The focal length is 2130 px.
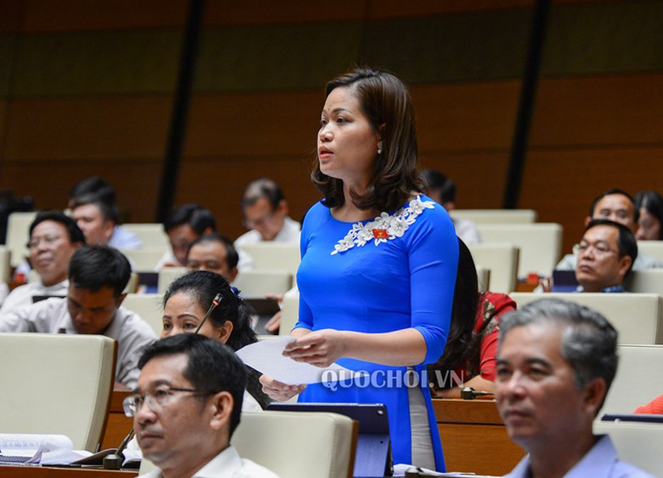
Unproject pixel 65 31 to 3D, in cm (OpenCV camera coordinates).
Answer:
(-200, -156, 1603)

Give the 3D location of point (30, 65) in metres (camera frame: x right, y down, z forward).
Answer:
(-2.28, -1.31, 16.17)

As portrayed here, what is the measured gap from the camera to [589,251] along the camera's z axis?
27.7 ft

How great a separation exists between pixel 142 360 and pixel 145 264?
7.78 meters

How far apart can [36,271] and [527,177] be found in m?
5.00

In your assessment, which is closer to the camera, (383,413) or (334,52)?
(383,413)

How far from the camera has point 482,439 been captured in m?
5.66

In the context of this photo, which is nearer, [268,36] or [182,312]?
[182,312]

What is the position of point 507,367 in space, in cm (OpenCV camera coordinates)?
(25, 18, 303)

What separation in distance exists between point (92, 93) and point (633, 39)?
4486 millimetres

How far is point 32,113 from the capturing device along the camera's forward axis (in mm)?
16094

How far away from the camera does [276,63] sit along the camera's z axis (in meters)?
15.2

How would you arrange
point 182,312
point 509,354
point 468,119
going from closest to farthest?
point 509,354 < point 182,312 < point 468,119

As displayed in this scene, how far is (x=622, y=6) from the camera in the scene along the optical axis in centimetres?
1331

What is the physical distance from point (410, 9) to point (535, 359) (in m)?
11.6

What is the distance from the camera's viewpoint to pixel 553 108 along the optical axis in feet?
45.1

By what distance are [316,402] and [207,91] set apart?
450 inches

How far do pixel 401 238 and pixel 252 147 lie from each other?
11370mm

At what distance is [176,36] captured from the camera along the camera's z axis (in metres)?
15.5

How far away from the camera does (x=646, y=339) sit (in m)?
6.64

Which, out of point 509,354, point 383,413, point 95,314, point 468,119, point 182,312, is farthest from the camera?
point 468,119

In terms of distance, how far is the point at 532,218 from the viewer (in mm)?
12516
